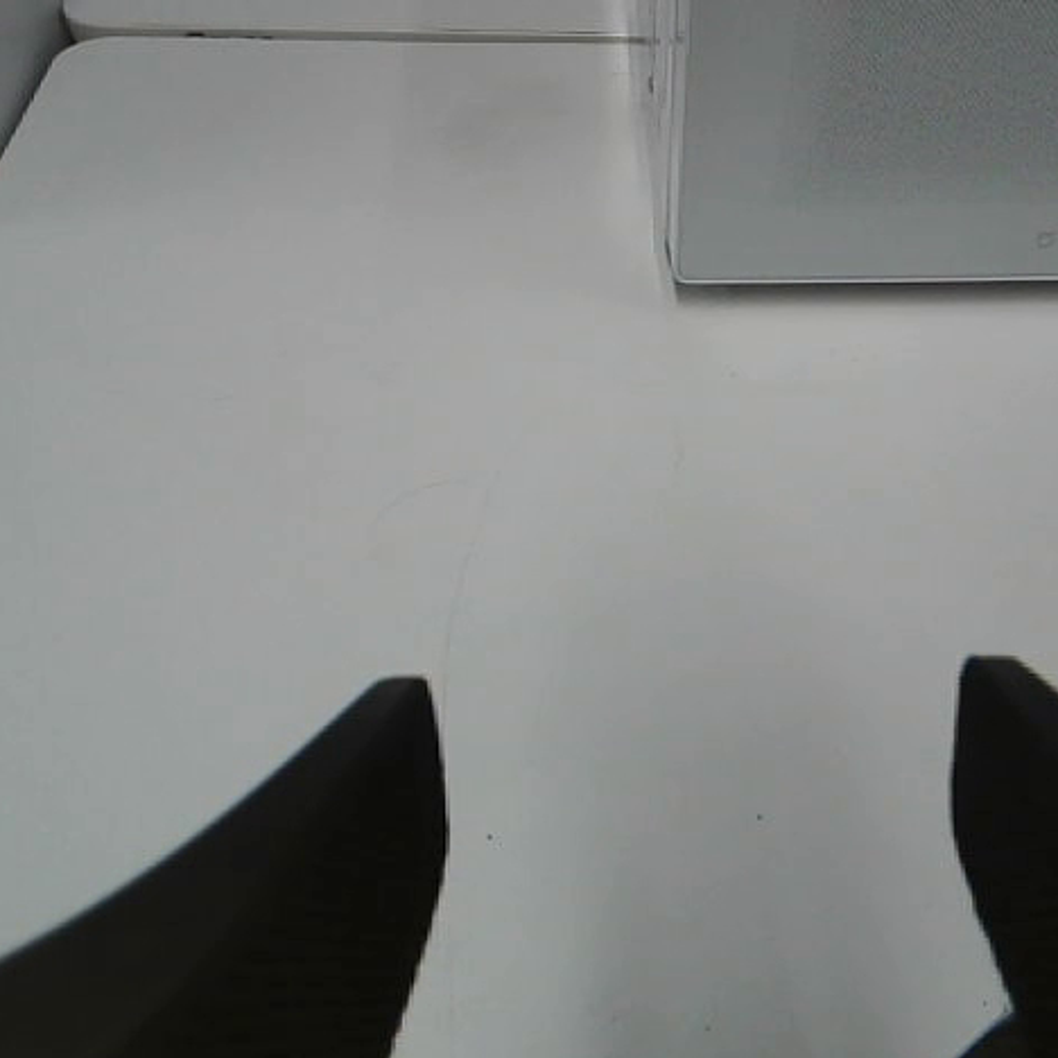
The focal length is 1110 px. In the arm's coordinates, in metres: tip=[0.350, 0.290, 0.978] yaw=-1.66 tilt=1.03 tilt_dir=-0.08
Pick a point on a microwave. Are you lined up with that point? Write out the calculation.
Microwave: at (1043, 136)
Spot straight below the gripper: below the image
Offset right in the image ≈ 0.139 m
Offset up in the image ≈ 0.340 m
Image right, in the arm's axes = (cos(yaw), sin(yaw)) = (cos(-1.66), sin(-1.66)) = (-0.089, -0.996)
Image up, in the arm's axes = (-sin(yaw), cos(yaw)) = (0.996, -0.089)
Move = offset right × image right + offset up × image up = 0.139 × (-0.089, -0.996) + 0.340 × (0.996, -0.089) = (0.326, -0.169) m
Target = tip + move = (0.350, 0.290) + (0.326, -0.169) = (0.676, 0.121) m
Length of the move = √(0.326² + (-0.169)²) = 0.367 m
Lined up (within 0.02 m)? 0.367 ≥ 0.02, so no
